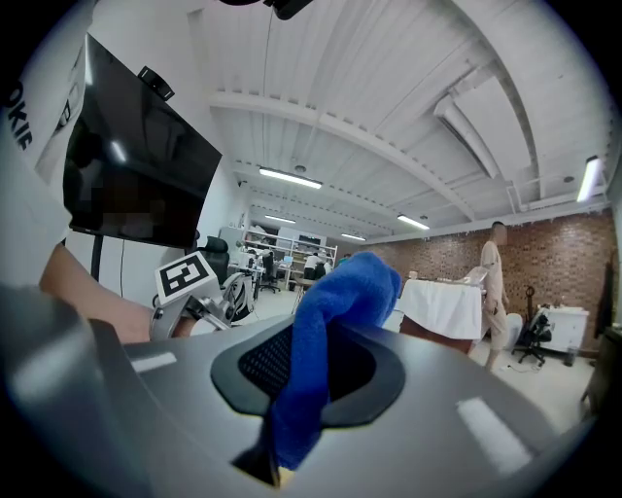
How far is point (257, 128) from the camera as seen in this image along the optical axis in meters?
1.91

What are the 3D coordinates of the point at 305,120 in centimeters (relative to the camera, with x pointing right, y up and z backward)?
(-8.7, 155.4, -150.9)

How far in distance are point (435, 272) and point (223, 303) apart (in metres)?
4.96

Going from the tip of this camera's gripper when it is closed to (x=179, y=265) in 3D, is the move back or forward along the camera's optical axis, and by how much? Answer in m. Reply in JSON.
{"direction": "forward", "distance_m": 0.033}

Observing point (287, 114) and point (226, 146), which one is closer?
point (287, 114)

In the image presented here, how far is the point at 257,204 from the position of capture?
4.41 m

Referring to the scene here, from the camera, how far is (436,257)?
354.2 centimetres

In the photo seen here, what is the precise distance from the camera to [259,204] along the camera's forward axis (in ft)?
14.49

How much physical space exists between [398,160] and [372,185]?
1.11 m

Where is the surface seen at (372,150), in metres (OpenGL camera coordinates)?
(0.858, 1.346, -1.800)

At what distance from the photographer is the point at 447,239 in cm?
331.5

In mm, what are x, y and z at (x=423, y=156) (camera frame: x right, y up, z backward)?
(1736, 1387, -1769)

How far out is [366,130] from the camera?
167.0 centimetres

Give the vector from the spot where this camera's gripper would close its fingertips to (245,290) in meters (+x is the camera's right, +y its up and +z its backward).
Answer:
(-0.679, -0.416, -1.277)

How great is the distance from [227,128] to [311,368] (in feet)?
10.11

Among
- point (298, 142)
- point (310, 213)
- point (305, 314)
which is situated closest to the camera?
point (305, 314)

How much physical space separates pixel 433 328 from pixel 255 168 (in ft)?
12.35

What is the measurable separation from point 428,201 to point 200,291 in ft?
13.59

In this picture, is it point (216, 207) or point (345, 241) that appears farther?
point (345, 241)

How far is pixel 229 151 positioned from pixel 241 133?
679 millimetres

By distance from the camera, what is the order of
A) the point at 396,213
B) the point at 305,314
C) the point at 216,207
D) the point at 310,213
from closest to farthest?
1. the point at 305,314
2. the point at 216,207
3. the point at 396,213
4. the point at 310,213

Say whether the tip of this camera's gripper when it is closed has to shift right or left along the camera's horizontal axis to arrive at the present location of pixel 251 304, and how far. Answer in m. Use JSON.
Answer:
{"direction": "left", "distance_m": 0.665}

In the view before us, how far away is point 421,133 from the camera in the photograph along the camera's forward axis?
55.47 inches

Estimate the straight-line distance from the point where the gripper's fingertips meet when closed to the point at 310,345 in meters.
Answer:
0.03

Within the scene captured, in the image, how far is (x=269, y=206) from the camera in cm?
444.1

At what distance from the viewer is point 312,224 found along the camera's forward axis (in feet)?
15.74
